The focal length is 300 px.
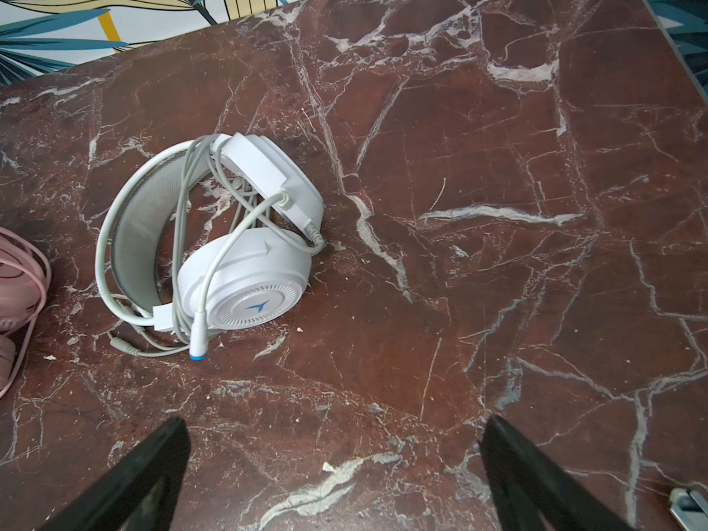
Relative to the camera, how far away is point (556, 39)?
0.32 metres

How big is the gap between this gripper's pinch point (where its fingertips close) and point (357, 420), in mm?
158

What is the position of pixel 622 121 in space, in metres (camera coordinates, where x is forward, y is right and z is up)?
(0.283, 0.238, 0.121)

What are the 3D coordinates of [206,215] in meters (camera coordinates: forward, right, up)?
(0.312, -0.161, 0.051)

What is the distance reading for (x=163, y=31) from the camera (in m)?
0.42

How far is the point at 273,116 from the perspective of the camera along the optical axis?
13.32 inches

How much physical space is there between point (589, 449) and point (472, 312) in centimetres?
10.9

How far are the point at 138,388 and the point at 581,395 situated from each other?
1.194ft

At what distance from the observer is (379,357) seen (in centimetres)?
24.9

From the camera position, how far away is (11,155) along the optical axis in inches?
14.96

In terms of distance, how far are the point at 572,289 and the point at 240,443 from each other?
11.44 inches

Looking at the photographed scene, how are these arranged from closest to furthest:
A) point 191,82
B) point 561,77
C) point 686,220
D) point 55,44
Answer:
1. point 686,220
2. point 561,77
3. point 191,82
4. point 55,44

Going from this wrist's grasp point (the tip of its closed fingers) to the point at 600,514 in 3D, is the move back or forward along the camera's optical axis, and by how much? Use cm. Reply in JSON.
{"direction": "back", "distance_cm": 3.1}

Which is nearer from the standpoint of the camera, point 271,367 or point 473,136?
point 271,367

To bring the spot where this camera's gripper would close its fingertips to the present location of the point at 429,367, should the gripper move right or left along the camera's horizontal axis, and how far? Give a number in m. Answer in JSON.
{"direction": "right", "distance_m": 0.067}

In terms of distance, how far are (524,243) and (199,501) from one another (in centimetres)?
33.1

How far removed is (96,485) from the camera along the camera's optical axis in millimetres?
64

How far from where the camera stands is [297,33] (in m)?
0.37

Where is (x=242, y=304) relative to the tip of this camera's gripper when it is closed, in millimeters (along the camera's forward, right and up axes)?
(110, -71, 23)

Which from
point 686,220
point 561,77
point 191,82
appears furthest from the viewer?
point 191,82

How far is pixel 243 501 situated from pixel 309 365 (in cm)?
10.7

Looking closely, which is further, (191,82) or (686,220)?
(191,82)

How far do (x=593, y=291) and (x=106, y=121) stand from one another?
0.57 meters

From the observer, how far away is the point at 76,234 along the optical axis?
326 mm

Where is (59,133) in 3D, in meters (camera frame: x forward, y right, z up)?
(0.380, -0.408, 0.172)

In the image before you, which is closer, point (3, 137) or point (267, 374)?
point (267, 374)

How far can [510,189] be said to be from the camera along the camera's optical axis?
0.28 meters
